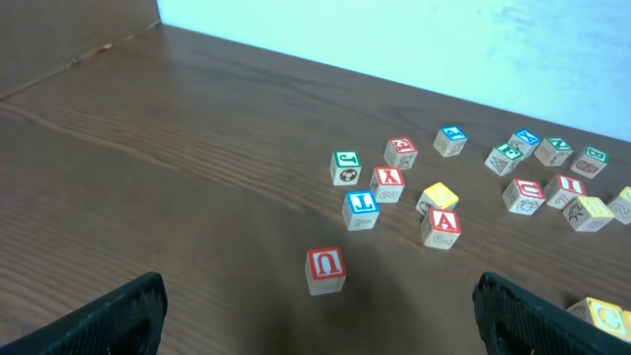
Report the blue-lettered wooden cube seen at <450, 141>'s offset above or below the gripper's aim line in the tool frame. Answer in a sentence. Move 7.5 centimetres down.
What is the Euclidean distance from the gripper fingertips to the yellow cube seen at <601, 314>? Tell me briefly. 32.2 centimetres.
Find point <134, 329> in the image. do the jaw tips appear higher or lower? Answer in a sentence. In the image, the jaw tips appear higher than point <134, 329>.
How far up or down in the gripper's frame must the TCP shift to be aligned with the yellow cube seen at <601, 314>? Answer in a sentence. You'd move 15.8 centimetres down.
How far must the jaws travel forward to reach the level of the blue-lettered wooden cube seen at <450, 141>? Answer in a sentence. I'd say 34.2 centimetres.
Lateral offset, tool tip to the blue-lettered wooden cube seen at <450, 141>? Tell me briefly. 18.0 centimetres to the right.
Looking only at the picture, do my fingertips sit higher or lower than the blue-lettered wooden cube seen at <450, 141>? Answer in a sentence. The fingertips are lower in the picture.
